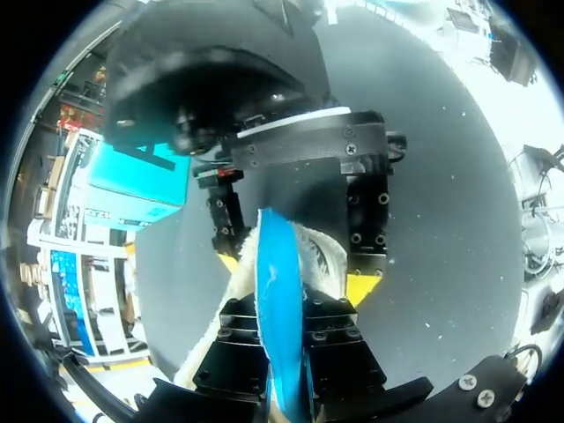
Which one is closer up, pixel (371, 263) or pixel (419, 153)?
Looks like pixel (371, 263).
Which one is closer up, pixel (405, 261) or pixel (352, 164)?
Looks like pixel (352, 164).
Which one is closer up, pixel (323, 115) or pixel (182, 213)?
Looks like pixel (323, 115).
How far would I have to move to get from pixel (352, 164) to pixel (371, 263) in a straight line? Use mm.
49 millimetres
